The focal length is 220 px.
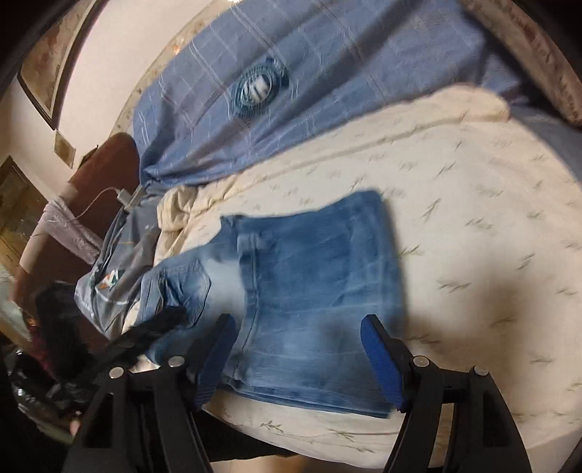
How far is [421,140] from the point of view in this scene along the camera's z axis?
22.6cm

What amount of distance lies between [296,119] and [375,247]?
36.4 centimetres

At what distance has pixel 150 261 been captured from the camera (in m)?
0.486

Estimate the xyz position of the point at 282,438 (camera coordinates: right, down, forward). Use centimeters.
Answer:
(-1.1, 17.2, 15.8)

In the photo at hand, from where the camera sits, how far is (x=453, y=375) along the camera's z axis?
64mm

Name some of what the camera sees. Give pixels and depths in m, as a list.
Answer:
- cream bedsheet (473, 218): 0.145 m

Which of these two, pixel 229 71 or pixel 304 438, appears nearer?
pixel 304 438

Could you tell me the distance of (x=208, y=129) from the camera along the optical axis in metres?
0.468

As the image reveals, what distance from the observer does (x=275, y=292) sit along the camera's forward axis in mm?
222

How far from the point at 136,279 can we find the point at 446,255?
604mm

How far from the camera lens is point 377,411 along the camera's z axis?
0.391 feet

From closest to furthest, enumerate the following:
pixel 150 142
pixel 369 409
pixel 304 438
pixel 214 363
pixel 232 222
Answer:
1. pixel 214 363
2. pixel 369 409
3. pixel 304 438
4. pixel 232 222
5. pixel 150 142

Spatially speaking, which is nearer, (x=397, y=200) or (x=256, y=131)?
(x=397, y=200)

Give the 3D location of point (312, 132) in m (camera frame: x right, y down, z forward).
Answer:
(0.035, -0.241, 0.392)

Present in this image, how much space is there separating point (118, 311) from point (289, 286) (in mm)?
482

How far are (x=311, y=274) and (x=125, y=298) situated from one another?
0.495 metres

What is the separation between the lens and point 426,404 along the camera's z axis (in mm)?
51

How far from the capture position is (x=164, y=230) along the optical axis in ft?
1.673
